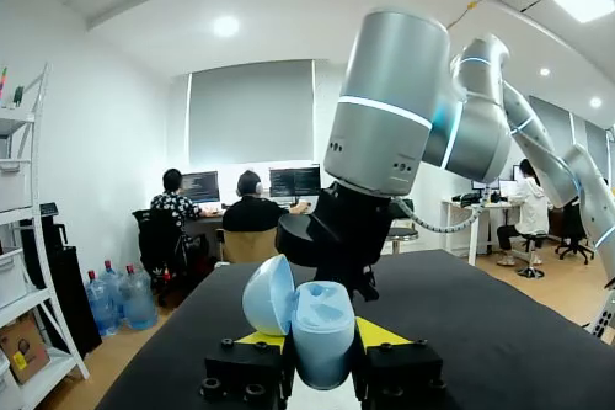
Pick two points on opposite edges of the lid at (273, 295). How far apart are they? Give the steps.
Physical size ≈ 2.2 cm
Opposite edges: (242, 295), (293, 295)
Apparent size = 293 - 242 = 51 px
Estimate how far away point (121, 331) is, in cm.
135.6
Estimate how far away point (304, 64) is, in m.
2.655
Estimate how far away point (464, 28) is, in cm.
172.3
